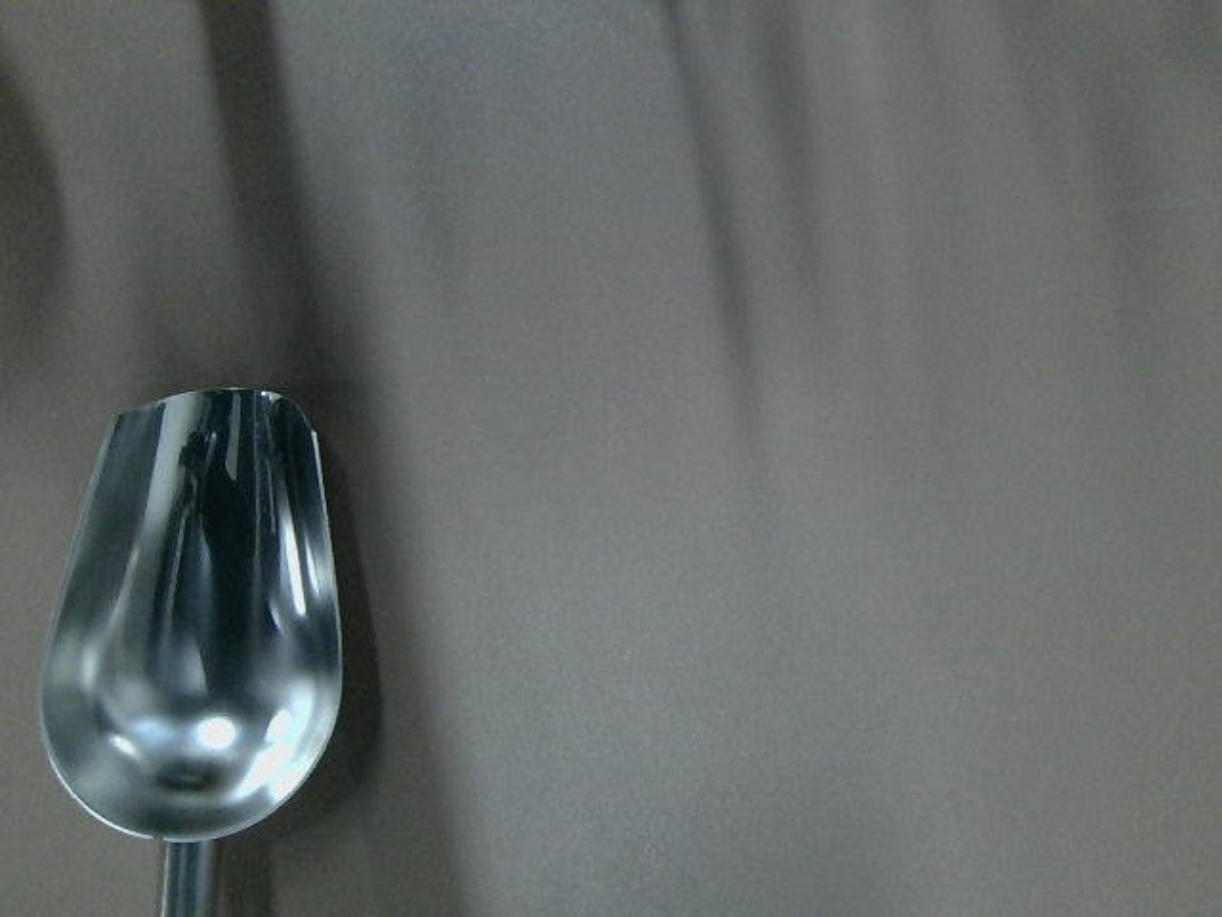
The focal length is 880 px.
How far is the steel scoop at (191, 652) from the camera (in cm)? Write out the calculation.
Actual size ≈ 9.5 cm
Edge pixels: (46, 652), (342, 652)
Apparent size = 342 − 46 = 296 px
Distance = focal length × actual size ÷ apparent size = 880 × 9.5 ÷ 296 = 28.2 cm
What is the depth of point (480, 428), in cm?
32.3
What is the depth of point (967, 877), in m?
0.345
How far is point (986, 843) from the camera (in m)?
0.345
